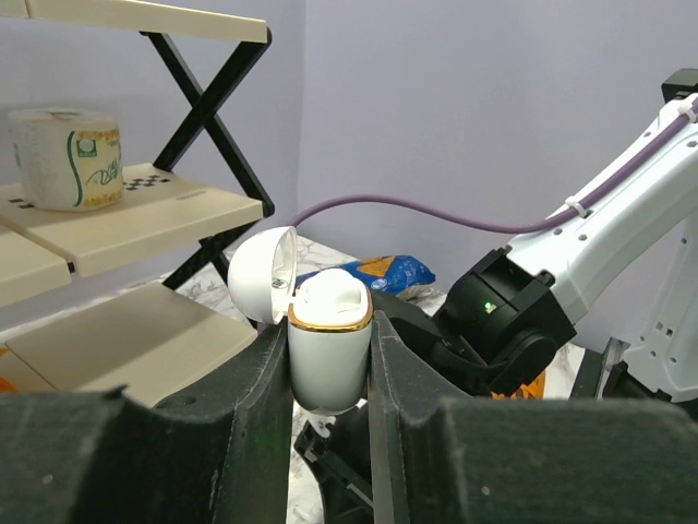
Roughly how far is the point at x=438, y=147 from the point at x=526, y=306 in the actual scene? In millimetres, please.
It comes to 605 millimetres.
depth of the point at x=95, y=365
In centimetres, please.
Maybe 54.3 centimetres.
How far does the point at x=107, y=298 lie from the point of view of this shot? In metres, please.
I'd say 0.718 metres.
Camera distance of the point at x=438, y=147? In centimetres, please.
It's about 82.8 centimetres away.
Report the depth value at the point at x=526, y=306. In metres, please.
The point at x=526, y=306 sits about 0.283 metres away.
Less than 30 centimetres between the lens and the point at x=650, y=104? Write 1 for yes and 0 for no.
0
